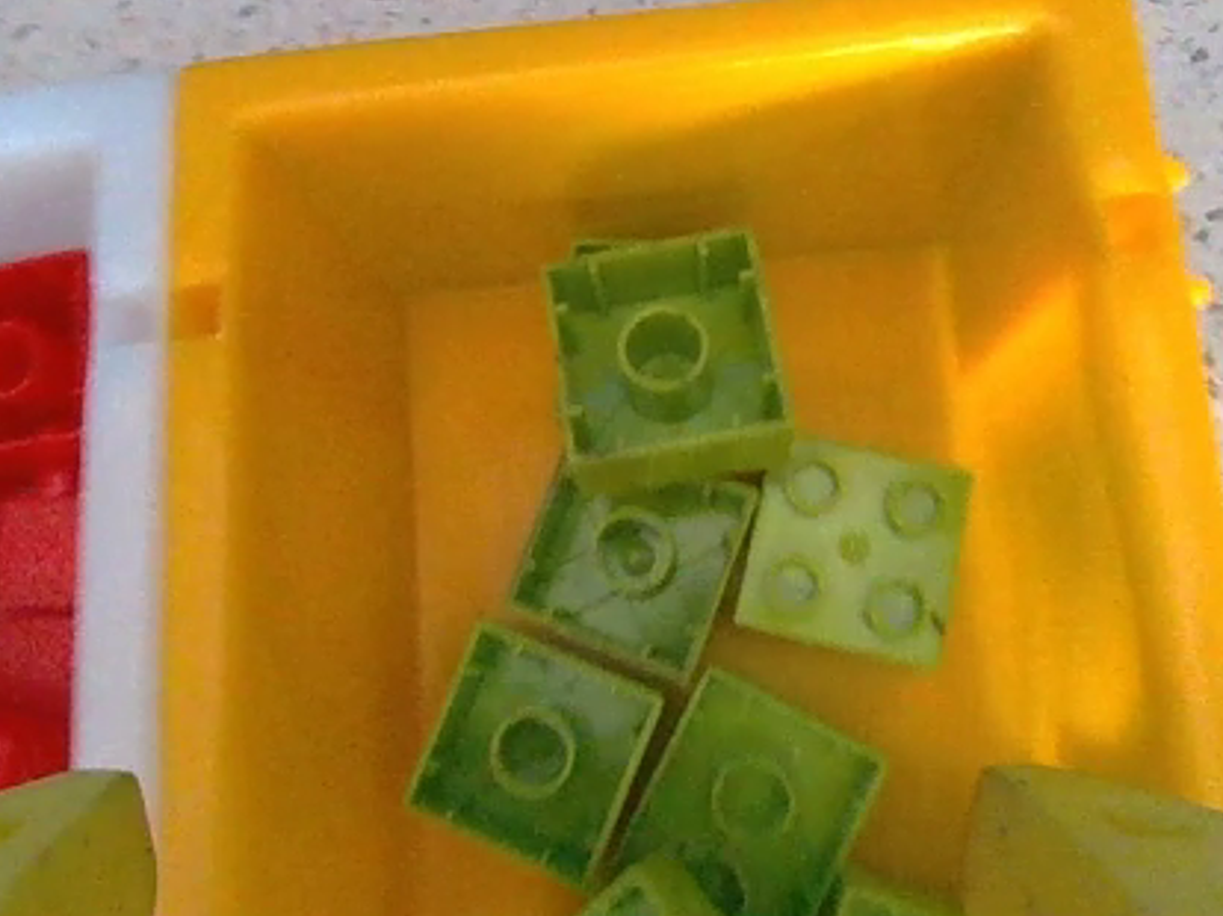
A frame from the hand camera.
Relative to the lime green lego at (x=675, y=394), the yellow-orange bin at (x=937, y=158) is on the right in the image.
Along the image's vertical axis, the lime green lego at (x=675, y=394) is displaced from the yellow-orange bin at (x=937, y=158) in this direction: down.
